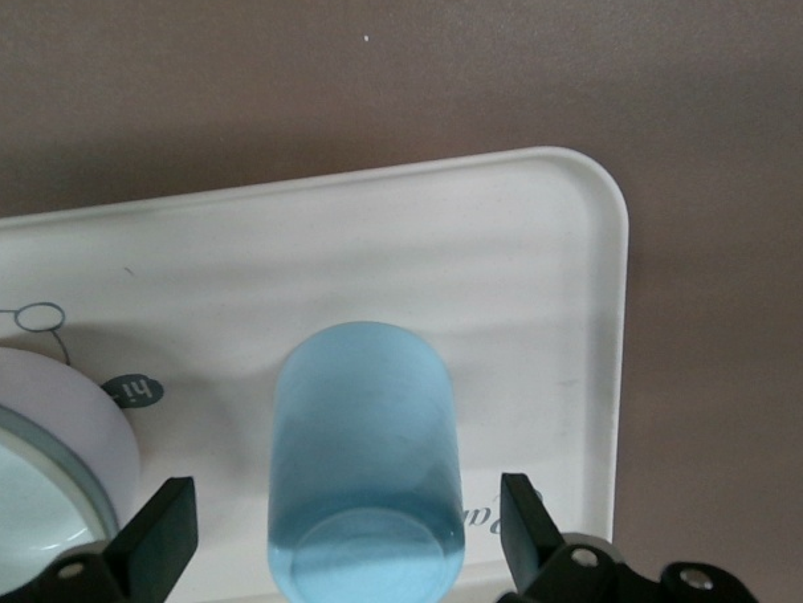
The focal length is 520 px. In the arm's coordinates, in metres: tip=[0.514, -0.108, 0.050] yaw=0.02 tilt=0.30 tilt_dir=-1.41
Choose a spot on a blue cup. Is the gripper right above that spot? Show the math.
Blue cup: at (367, 464)
Going straight down, the gripper lands at: (350, 484)
Error right in the image: about 0.005 m
Error up in the image: about 0.025 m
Image right, in the arm's axes = (cos(yaw), sin(yaw)) = (cos(0.02), sin(0.02)) = (1.000, 0.020)
Image up, in the arm's axes = (-sin(yaw), cos(yaw)) = (-0.020, 1.000)
Move = error right * image right + error up * image up = 0.005 * (1.000, 0.020) + 0.025 * (-0.020, 1.000) = (0.005, 0.025) m
Goal = tip + move = (0.514, -0.108) + (0.005, 0.025) = (0.519, -0.083) m
Distance to move = sqrt(0.005^2 + 0.025^2) = 0.025 m
Lined up (within 0.02 m)? 0.025 >= 0.02, so no
